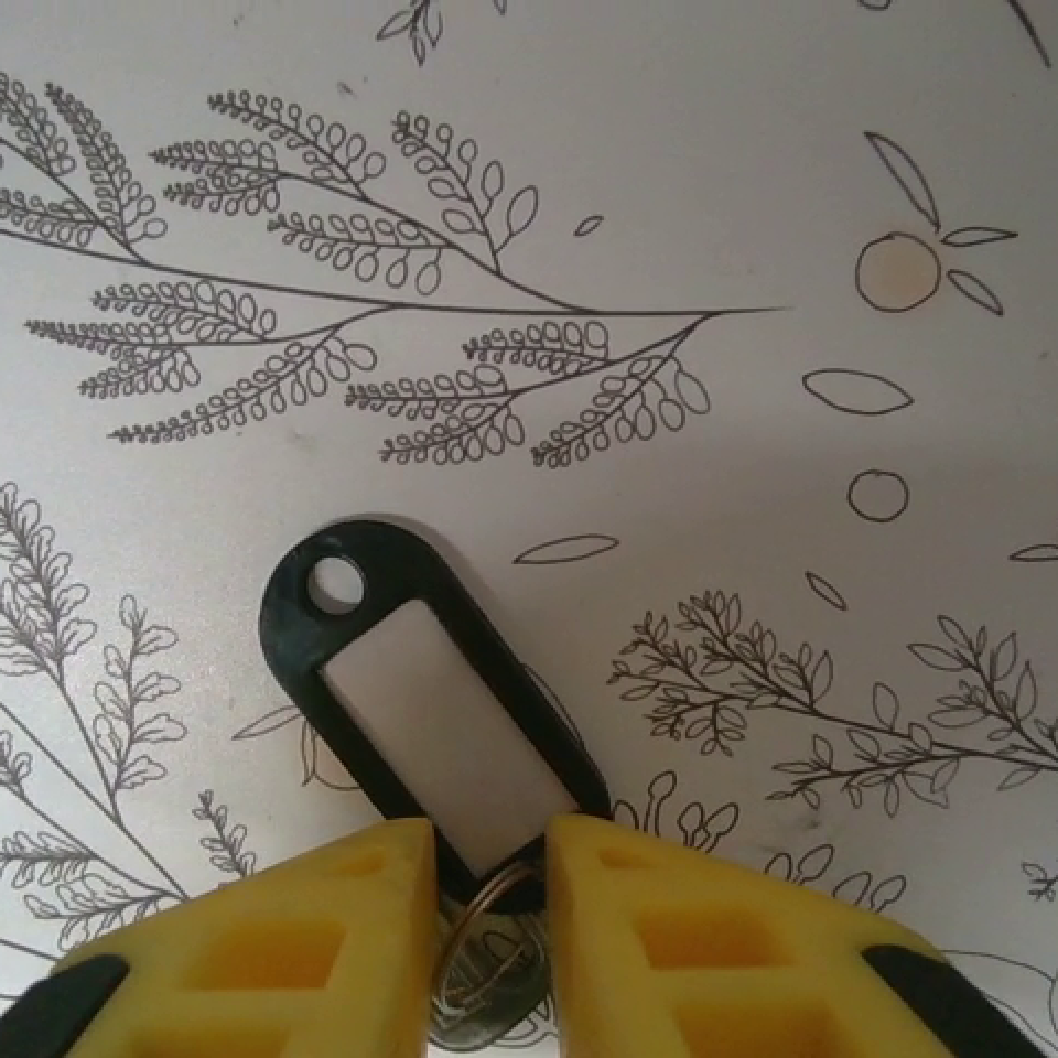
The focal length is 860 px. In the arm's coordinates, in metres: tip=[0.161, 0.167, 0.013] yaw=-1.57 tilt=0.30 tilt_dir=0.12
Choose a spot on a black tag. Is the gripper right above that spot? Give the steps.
Black tag: pixel (430, 706)
Spot straight below the gripper: (491, 842)
Gap right in the picture ≈ -0.007 m
Gap up in the picture ≈ 0.016 m
Picture right, in the arm's axes = (cos(yaw), sin(yaw)) = (cos(-1.57), sin(-1.57)) = (0.001, -1.000)
Picture up, in the arm's axes = (-sin(yaw), cos(yaw)) = (1.000, 0.001)
Move = gap right * picture right + gap up * picture up = -0.007 * (0.001, -1.000) + 0.016 * (1.000, 0.001) = (0.016, 0.007) m
Target = tip + move = (0.161, 0.167) + (0.016, 0.007) = (0.177, 0.174) m
Length of the move = sqrt(0.016^2 + 0.007^2) = 0.017 m
Lined up (within 0.02 m)? 0.017 < 0.02, so yes
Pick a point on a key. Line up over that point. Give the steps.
Key: pixel (486, 1006)
Spot straight below the gripper: (491, 842)
Gap right in the picture ≈ -0.002 m
Gap up in the picture ≈ -0.022 m
Picture right, in the arm's axes = (cos(yaw), sin(yaw)) = (cos(-1.57), sin(-1.57)) = (0.001, -1.000)
Picture up, in the arm's axes = (-sin(yaw), cos(yaw)) = (1.000, 0.001)
Move = gap right * picture right + gap up * picture up = -0.002 * (0.001, -1.000) + (-0.022) * (1.000, 0.001) = (-0.022, 0.002) m
Target = tip + move = (0.161, 0.167) + (-0.022, 0.002) = (0.139, 0.169) m
Length of the move = sqrt((-0.022)^2 + 0.002^2) = 0.022 m
Lined up before moving (within 0.02 m)? 0.022 >= 0.02, so no
